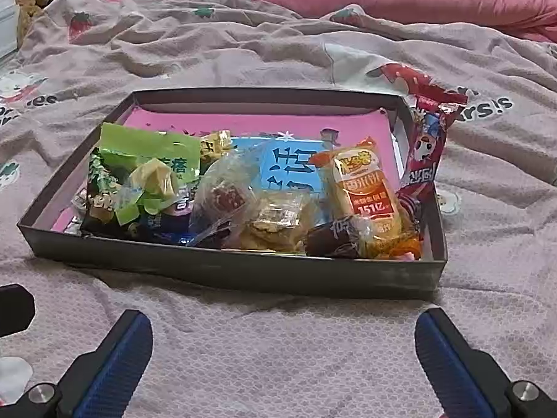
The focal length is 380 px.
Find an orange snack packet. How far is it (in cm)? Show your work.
Position in the image: (353, 177)
Edge pixels: (332, 207), (387, 186)
Apparent span = sqrt((387 - 332)^2 + (207 - 186)^2) = 59 px
True span ≈ 4.0 cm
Distance = focal length * true span / apparent span = 380 * 4.0 / 59 = 25.8 cm
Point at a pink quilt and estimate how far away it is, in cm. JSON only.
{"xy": [512, 4], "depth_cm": 67.9}
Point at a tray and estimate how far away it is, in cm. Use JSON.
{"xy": [344, 116], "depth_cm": 38.5}
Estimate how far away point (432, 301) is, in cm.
21.8
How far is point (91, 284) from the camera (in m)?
0.23
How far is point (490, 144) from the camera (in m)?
0.32
